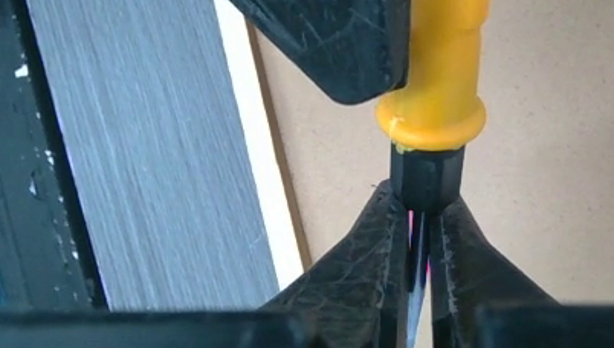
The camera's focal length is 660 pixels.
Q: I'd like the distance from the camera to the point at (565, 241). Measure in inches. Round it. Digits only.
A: 11
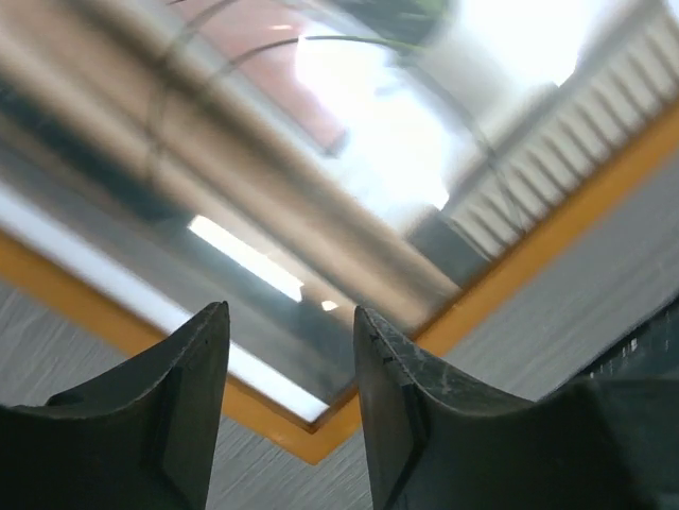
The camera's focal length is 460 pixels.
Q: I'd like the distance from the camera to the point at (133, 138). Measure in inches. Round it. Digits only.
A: 8
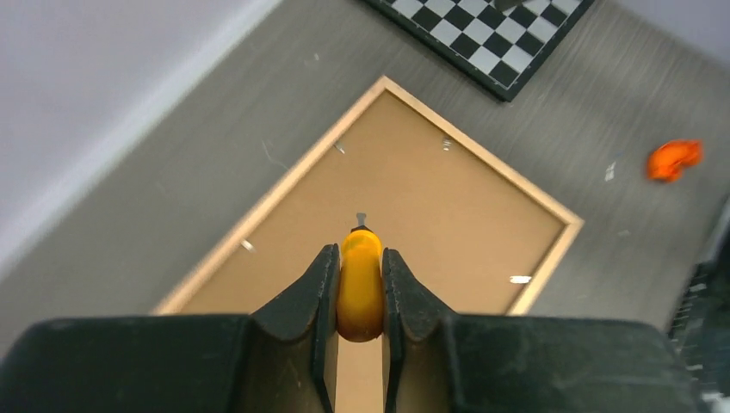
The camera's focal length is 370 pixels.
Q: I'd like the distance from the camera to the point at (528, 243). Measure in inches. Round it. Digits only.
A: 19
